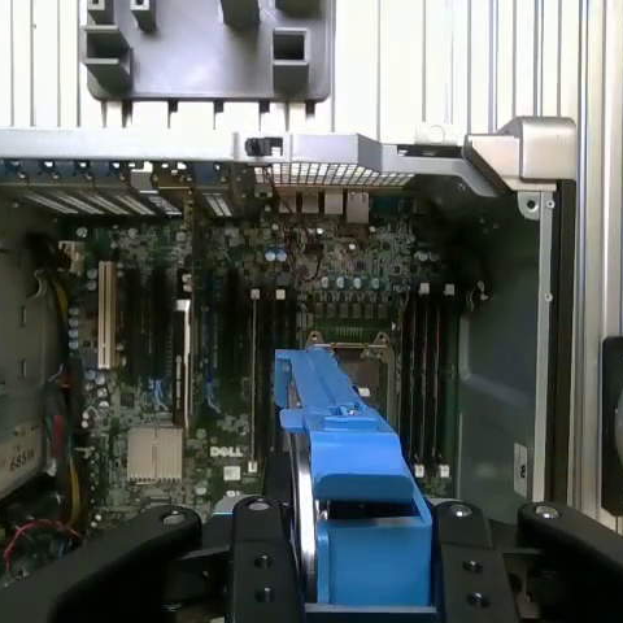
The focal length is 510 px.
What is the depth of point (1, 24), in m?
0.434
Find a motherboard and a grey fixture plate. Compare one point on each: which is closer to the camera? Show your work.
Motherboard: pixel (186, 304), depth ≈ 35.0 cm
Grey fixture plate: pixel (148, 48), depth ≈ 43.1 cm
Depths: 35.0 < 43.1
Answer: motherboard
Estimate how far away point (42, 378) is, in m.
0.387
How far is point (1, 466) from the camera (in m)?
0.336
